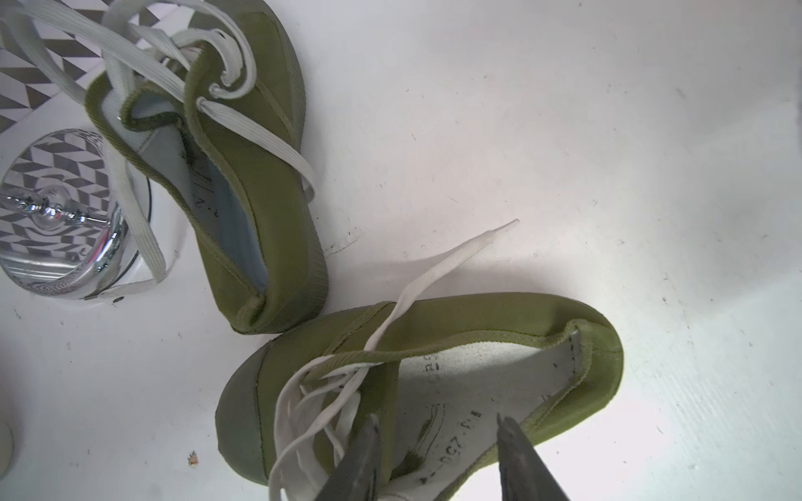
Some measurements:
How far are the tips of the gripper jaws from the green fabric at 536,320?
3.8in
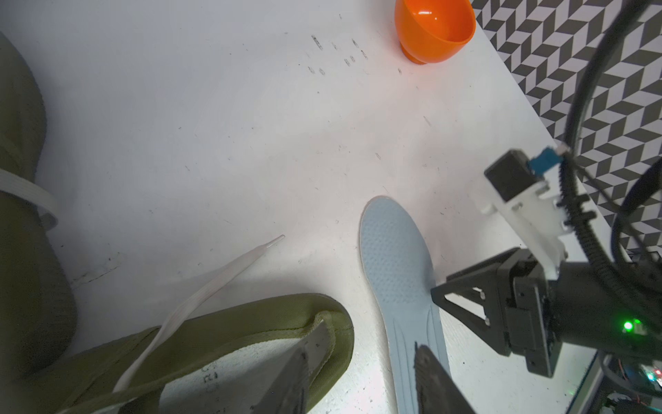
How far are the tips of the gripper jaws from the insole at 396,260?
6.9in
